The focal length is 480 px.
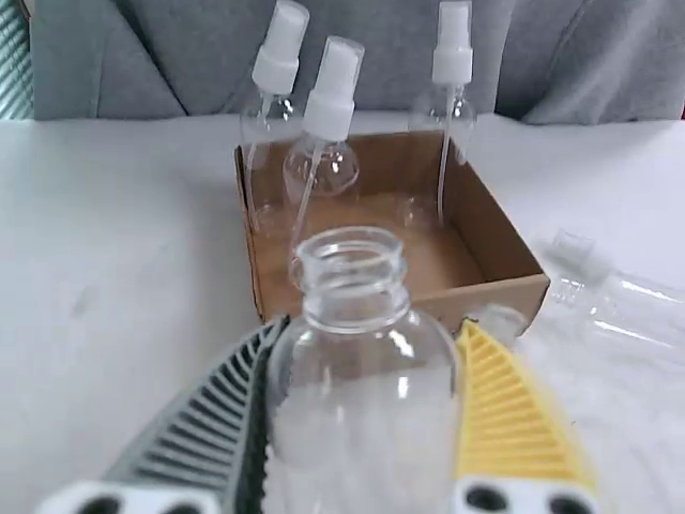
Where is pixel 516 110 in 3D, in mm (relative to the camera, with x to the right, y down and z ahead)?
(189, -163, 534)

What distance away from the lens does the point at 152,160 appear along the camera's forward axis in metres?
0.48

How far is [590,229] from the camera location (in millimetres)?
397

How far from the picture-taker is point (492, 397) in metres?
0.10

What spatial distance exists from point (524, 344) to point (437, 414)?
0.24m

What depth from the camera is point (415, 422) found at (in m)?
0.10

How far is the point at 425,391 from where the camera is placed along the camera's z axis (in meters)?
0.10

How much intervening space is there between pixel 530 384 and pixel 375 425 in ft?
0.11

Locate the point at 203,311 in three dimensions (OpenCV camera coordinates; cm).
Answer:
(-9.8, 3.7, 33.8)

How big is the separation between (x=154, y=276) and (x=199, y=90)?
231 mm

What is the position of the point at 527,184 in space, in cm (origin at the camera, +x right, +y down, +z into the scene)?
(16.9, -6.9, 45.0)

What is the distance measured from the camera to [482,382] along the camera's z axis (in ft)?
0.33

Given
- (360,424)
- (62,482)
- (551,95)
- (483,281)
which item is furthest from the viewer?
(551,95)

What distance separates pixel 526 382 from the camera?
9.7 centimetres

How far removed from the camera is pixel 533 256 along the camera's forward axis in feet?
0.97

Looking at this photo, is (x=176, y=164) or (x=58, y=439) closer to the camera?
(x=58, y=439)

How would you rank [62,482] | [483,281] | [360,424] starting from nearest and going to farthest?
[360,424]
[62,482]
[483,281]

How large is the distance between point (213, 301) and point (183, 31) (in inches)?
10.38

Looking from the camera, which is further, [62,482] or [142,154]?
[142,154]

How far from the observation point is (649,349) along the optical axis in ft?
1.01

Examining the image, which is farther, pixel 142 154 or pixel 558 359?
pixel 142 154

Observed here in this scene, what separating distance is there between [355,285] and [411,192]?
1.083ft

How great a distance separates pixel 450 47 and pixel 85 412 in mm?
305
